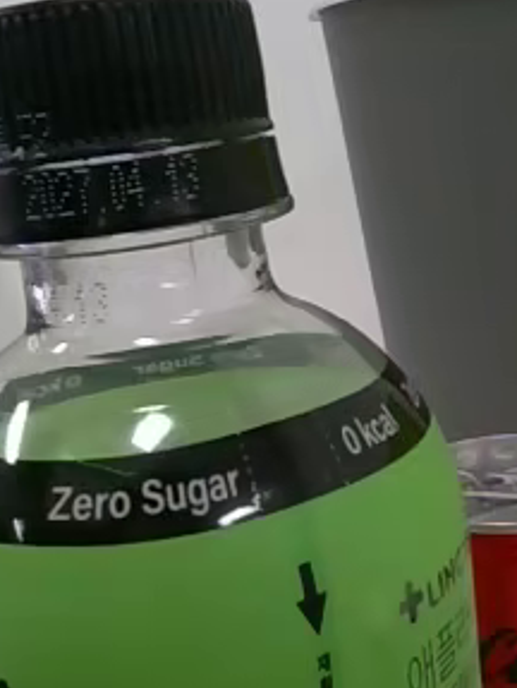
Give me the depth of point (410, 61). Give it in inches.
12.4 in.
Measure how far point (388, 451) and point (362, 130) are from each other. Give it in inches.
11.1 in.
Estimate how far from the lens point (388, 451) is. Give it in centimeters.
9.0 cm.
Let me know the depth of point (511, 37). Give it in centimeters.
29.1 cm.
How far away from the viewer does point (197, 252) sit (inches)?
3.6 in.
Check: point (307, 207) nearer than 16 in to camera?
No.
